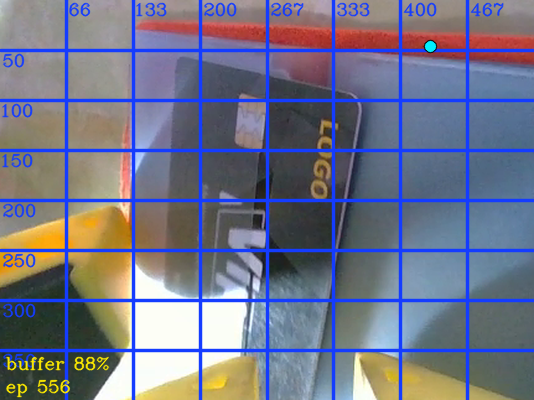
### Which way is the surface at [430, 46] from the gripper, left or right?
Right.

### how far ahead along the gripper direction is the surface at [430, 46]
2.2 centimetres.

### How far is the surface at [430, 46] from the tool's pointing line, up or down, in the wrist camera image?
Up 5.9 centimetres.

